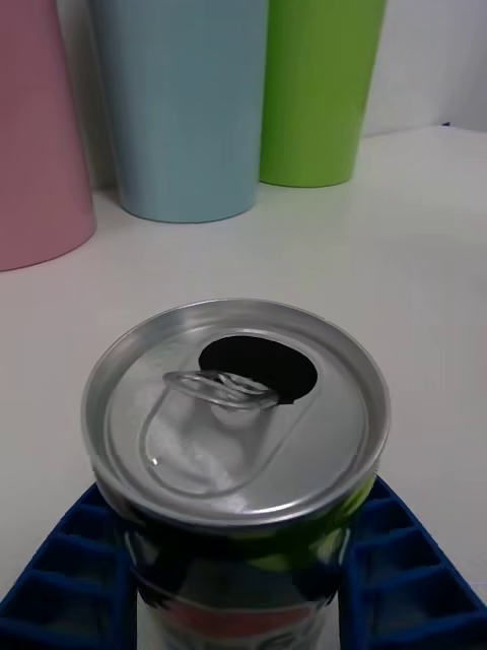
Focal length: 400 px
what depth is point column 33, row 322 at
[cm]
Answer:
roughly 25.5 cm
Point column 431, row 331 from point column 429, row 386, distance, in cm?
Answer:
roughly 5.2 cm
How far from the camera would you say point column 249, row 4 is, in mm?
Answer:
roughly 303 mm
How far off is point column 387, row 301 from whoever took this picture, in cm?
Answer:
roughly 27.8 cm
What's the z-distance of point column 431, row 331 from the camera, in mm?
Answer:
roughly 250 mm
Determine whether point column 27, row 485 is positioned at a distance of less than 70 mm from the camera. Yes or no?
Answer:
no
